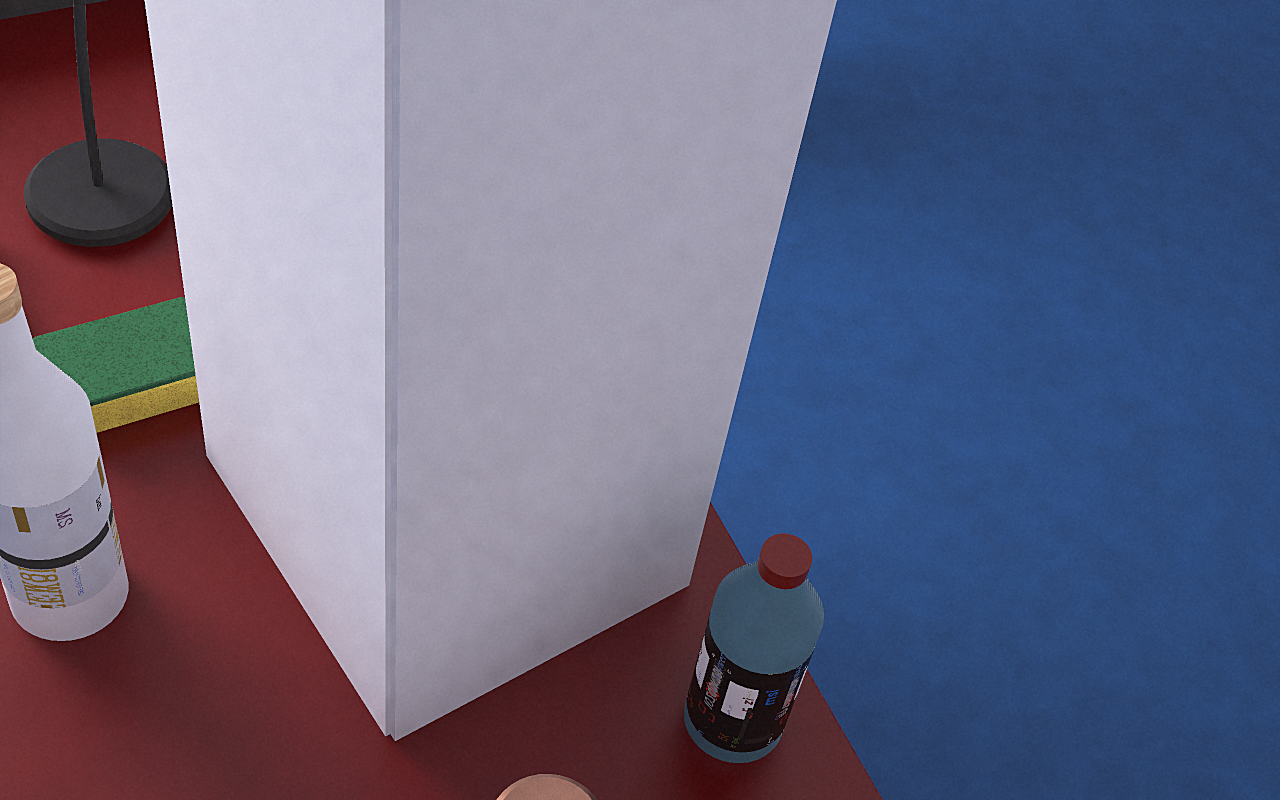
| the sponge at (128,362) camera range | 1.21m. |
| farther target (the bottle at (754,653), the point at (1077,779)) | The point at (1077,779). |
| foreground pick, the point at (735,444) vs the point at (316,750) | The point at (316,750). |
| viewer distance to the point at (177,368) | 1.21m. |
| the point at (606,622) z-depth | 1.15m. |
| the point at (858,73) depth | 2.94m. |
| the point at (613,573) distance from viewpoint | 1.10m. |
